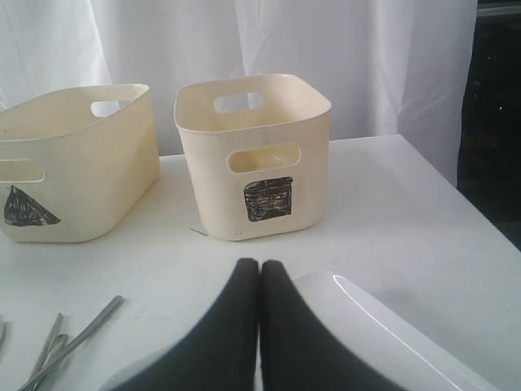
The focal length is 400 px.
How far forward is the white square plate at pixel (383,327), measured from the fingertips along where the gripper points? 6.9 inches.
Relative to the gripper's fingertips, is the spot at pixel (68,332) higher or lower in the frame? The spot at pixel (68,332) is lower in the frame.
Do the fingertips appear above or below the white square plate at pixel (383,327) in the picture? In the picture, the fingertips are above the white square plate at pixel (383,327).
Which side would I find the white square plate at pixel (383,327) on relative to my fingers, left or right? Right, no doubt.
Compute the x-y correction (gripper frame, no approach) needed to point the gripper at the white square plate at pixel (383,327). It's 4.2 inches to the right and 6.5 inches down.
